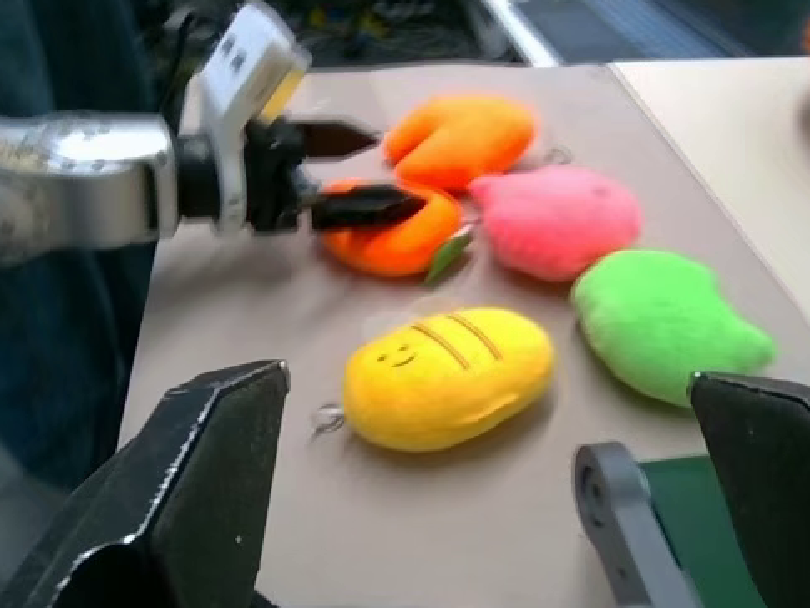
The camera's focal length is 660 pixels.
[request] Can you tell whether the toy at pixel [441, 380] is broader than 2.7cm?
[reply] Yes
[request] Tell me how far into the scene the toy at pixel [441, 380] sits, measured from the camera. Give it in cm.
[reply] Approximately 29.0cm
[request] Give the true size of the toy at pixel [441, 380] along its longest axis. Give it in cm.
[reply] Approximately 10.4cm
